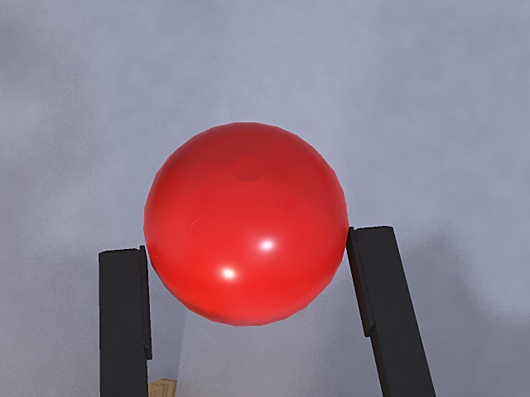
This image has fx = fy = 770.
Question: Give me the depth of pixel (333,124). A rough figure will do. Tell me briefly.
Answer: Somewhere near 114 centimetres.

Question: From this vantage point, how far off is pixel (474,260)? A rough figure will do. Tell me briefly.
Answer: 111 centimetres, roughly.

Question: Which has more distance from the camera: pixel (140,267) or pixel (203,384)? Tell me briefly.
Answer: It's pixel (203,384).

